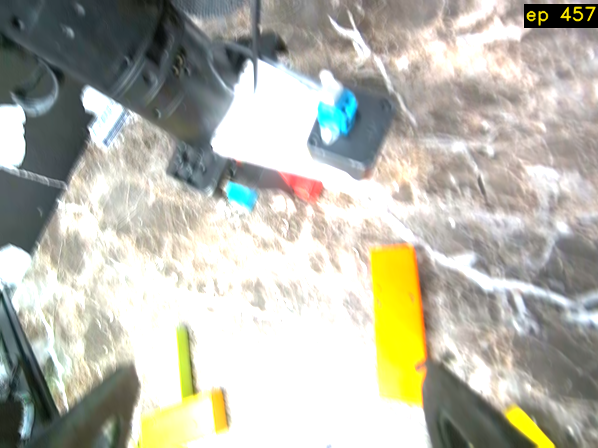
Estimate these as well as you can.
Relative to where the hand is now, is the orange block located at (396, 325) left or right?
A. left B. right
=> B. right
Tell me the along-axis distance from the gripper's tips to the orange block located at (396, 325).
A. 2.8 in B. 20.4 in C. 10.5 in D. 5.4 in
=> A. 2.8 in
